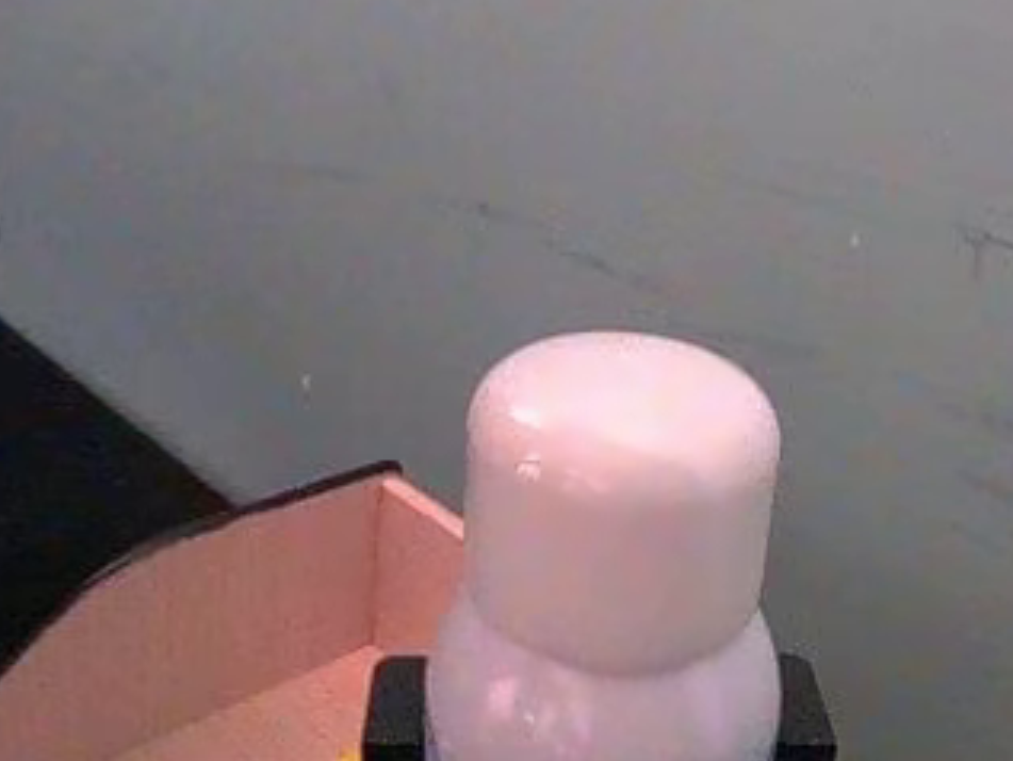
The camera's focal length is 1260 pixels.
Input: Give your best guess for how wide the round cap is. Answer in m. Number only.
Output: 0.031
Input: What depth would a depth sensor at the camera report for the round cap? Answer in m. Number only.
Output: 0.122
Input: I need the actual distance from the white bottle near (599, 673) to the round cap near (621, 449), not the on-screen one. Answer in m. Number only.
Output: 0.024
